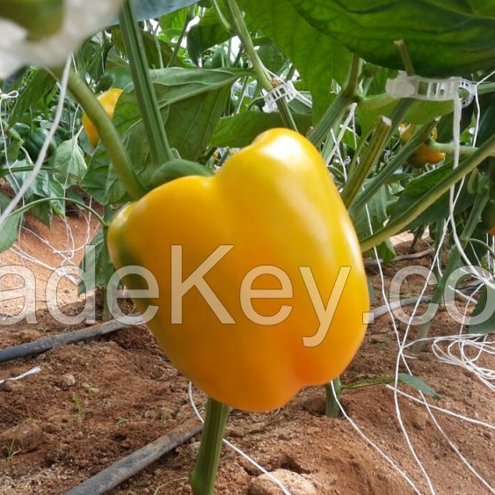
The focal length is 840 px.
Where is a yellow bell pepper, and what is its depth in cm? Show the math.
Location: (250, 272)
Opposite edges: (218, 172), (287, 399)
Span in the image = √((287 - 218)² + (399 - 172)²) = 237 px
Real span ≈ 8.2 cm
Distance = focal length · real span / span in the image = 840 · 8.2 / 237 = 29.1 cm
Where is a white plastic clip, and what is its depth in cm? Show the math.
Location: (432, 88)
Opposite edges: (386, 84), (476, 92)
Span in the image = √((476 - 386)² + (92 - 84)²) = 90 px
Real span ≈ 3.4 cm
Distance = focal length · real span / span in the image = 840 · 3.4 / 90 = 31.7 cm
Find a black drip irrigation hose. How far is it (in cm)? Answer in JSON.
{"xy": [3, 356], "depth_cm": 62.5}
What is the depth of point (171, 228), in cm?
28.5
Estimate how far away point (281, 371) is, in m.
0.302
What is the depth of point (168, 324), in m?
0.294
